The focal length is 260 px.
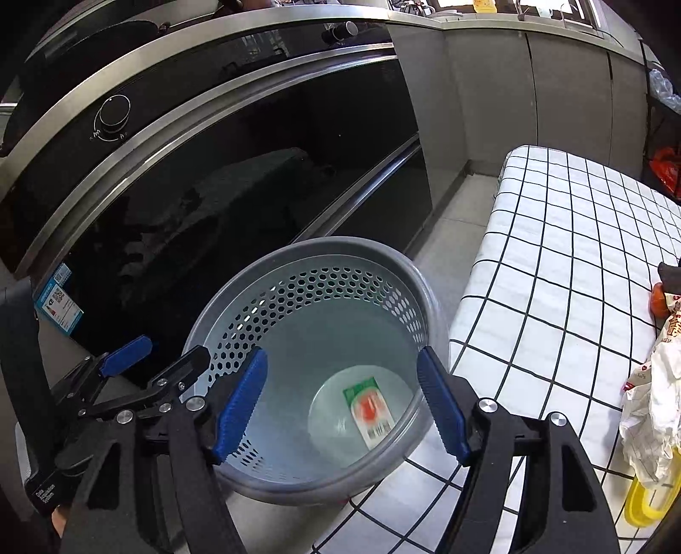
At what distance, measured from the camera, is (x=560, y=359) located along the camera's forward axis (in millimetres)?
143

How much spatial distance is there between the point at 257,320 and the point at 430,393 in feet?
0.92

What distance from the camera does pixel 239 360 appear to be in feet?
1.03

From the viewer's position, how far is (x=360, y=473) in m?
0.13

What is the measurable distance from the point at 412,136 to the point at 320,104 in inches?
14.25

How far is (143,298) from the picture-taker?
28.1 centimetres

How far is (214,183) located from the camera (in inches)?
12.28

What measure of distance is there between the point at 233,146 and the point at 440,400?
0.39 m

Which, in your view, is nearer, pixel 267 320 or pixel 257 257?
pixel 267 320

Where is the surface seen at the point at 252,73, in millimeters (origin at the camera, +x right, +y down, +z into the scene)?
(-134, -324, 272)

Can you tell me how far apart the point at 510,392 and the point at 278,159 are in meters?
0.42

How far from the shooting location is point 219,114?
27.2cm

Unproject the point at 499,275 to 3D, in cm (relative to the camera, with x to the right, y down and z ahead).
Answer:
(14.4, -1.4, 20.9)

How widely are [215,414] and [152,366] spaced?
35.0cm

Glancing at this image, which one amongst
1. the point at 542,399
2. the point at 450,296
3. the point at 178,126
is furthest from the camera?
the point at 450,296

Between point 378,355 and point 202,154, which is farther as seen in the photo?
point 378,355

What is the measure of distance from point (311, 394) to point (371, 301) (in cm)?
21.5

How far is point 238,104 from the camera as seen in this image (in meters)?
0.28

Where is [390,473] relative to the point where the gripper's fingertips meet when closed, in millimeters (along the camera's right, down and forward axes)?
(30, 82, 9)

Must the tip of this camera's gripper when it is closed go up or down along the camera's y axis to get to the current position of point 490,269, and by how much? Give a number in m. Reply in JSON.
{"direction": "up", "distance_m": 0.057}

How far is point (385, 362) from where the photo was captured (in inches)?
14.81

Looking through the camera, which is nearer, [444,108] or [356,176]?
[356,176]

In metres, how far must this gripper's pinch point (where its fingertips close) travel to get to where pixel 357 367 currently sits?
0.29

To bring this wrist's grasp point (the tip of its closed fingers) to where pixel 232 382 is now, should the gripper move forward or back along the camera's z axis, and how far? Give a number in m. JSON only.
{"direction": "back", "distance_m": 0.040}

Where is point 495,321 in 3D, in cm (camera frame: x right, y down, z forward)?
(12.3, 2.5, 18.4)

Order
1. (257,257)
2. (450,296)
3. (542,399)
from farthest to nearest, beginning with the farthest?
(450,296) > (257,257) > (542,399)

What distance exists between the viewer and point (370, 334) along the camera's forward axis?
369mm
